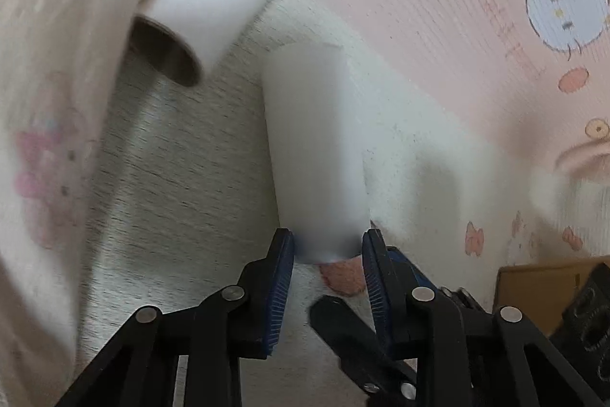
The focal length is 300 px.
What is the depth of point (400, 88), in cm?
25.7
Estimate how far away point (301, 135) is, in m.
0.132
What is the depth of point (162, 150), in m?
0.122
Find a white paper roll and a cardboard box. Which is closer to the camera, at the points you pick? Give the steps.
White paper roll: pixel (315, 145), depth ≈ 13.2 cm
Cardboard box: pixel (540, 291), depth ≈ 29.4 cm
Compare the depths: 13.2 < 29.4
Closer to the camera: white paper roll
